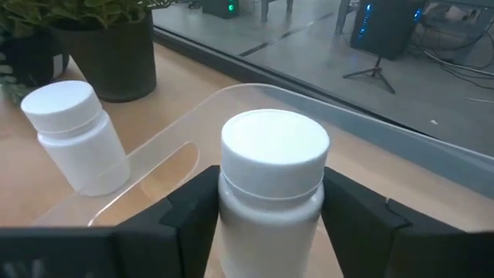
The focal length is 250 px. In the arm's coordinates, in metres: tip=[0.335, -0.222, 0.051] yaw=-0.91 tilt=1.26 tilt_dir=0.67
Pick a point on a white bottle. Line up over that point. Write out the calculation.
White bottle: at (272, 189)
Where the gripper would land: (271, 181)
Gap right in the picture ≈ -0.002 m
Gap up in the picture ≈ -0.024 m
Picture right, in the arm's axes = (cos(yaw), sin(yaw)) = (cos(-0.91), sin(-0.91)) = (0.614, -0.790)
Picture up, in the arm's axes = (-sin(yaw), cos(yaw)) = (0.790, 0.614)
Move = gap right × picture right + gap up × picture up = -0.002 × (0.614, -0.790) + (-0.024) × (0.790, 0.614) = (-0.020, -0.013) m
New position = tip + move = (0.335, -0.222) + (-0.020, -0.013) = (0.315, -0.235) m
Distance to move = √((-0.020)² + (-0.013)²) = 0.024 m
Lined up to begin with (within 0.02 m)? 0.024 ≥ 0.02, so no
